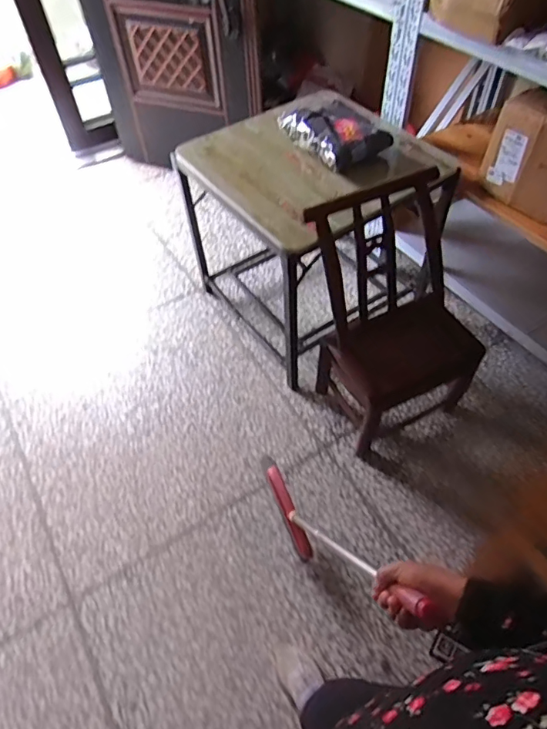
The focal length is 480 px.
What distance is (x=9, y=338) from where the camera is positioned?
1873 mm

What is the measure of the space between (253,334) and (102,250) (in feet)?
3.061

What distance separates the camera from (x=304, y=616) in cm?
126.3

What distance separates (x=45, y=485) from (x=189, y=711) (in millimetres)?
767

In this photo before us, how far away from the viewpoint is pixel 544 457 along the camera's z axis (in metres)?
1.454

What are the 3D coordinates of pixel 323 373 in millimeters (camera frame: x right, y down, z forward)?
(167, 29, 1587)

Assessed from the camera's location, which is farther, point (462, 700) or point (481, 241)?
point (481, 241)

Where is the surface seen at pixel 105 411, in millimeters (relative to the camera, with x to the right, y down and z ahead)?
(-580, 161, 1655)

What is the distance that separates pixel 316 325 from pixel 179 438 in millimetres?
672

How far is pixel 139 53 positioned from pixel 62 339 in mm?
1253

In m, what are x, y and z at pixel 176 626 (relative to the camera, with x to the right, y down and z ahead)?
(-0.255, 0.686, 1.259)

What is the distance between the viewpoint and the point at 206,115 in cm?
214.4

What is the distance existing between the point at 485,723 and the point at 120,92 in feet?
8.440

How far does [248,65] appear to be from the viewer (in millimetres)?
1878

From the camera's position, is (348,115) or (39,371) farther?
(39,371)

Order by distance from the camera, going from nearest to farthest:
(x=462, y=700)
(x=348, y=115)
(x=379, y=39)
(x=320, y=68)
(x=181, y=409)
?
(x=462, y=700), (x=348, y=115), (x=181, y=409), (x=379, y=39), (x=320, y=68)

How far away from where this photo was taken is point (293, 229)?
123.0 cm

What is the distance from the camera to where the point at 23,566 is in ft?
4.447

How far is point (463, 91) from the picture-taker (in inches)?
63.97

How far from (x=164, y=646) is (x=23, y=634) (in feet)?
1.237

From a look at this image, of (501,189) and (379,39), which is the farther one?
(379,39)

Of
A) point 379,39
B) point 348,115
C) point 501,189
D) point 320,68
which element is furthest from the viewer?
point 320,68

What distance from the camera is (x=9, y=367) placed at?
1.777 m
